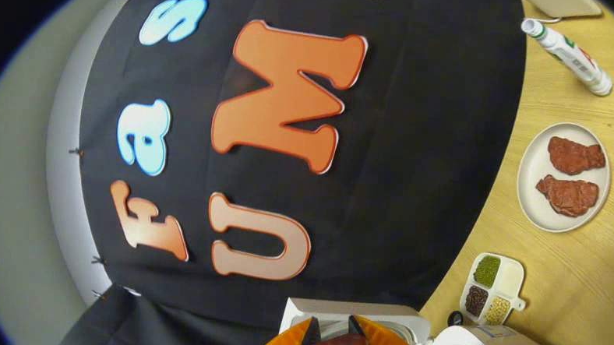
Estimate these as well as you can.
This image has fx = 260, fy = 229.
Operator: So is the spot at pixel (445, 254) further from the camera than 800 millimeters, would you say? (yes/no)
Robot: no
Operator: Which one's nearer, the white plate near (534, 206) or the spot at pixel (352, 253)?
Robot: the white plate near (534, 206)
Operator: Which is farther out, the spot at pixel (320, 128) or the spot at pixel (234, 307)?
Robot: the spot at pixel (234, 307)
